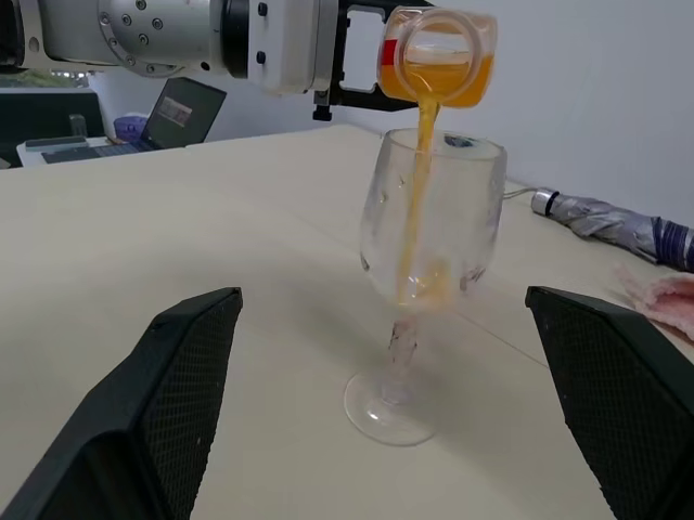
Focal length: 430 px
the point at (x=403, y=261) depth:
20.6 centimetres
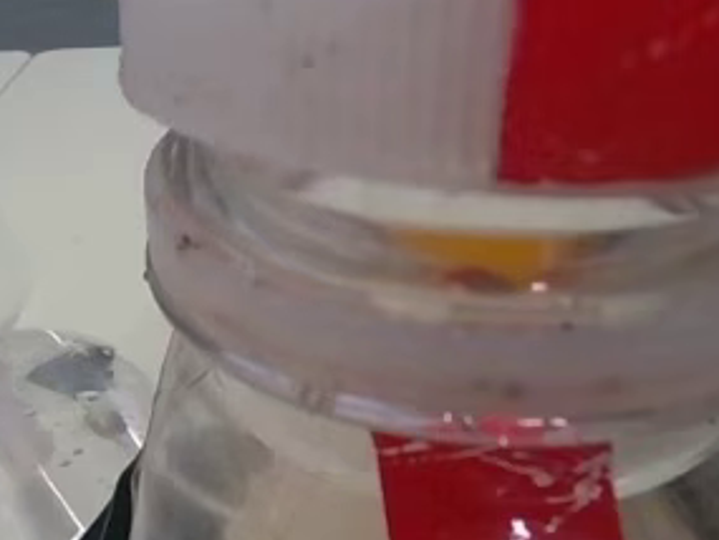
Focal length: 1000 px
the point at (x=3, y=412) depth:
21.4 centimetres
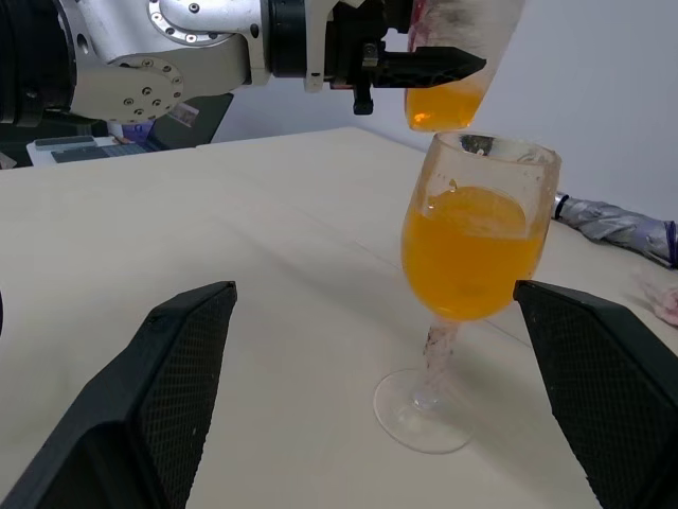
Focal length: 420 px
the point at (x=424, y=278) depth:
20.4 centimetres
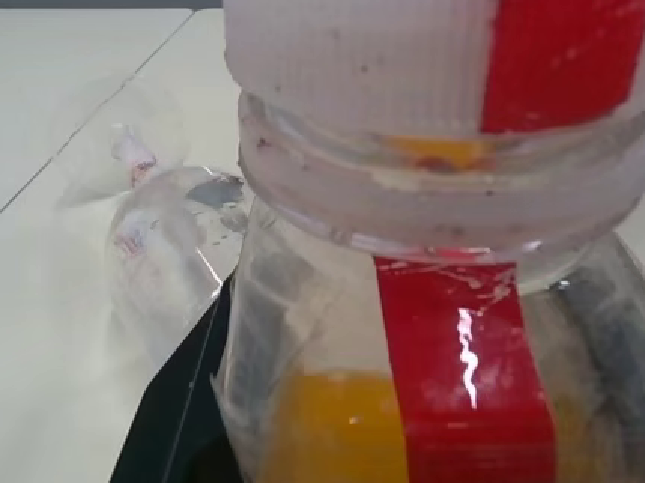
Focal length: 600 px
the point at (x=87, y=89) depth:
43.5 centimetres
